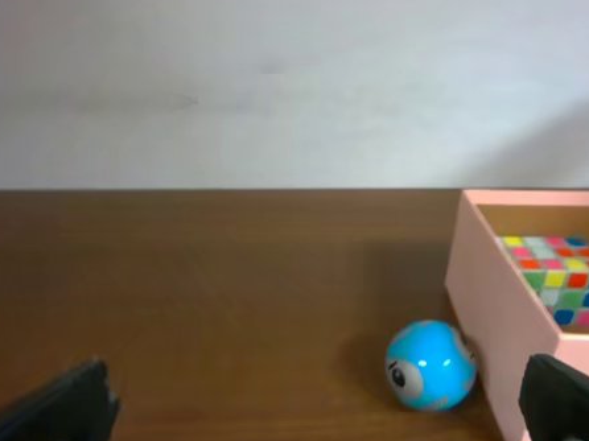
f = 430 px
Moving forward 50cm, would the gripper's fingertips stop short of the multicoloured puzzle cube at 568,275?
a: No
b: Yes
a: No
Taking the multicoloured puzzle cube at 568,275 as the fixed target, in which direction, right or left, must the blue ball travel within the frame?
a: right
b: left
a: right
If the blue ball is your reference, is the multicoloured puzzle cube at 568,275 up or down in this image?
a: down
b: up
b: up
